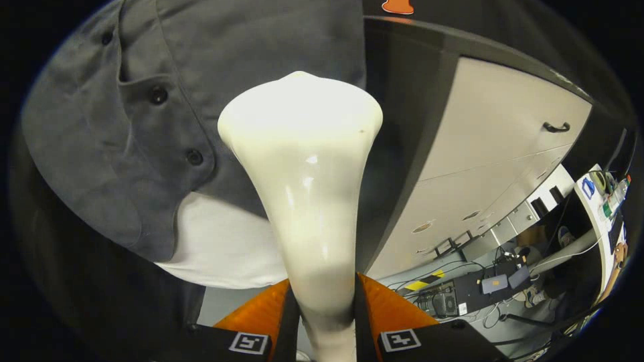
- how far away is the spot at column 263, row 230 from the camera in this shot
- approx. 27.1 cm
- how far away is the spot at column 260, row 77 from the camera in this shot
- approx. 15.8 cm
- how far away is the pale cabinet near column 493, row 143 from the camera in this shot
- approx. 18.2 cm
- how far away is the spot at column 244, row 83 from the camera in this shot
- approx. 15.7 cm
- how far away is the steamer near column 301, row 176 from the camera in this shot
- approx. 10.6 cm
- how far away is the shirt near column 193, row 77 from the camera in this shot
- approx. 13.9 cm
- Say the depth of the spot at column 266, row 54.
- approx. 14.7 cm
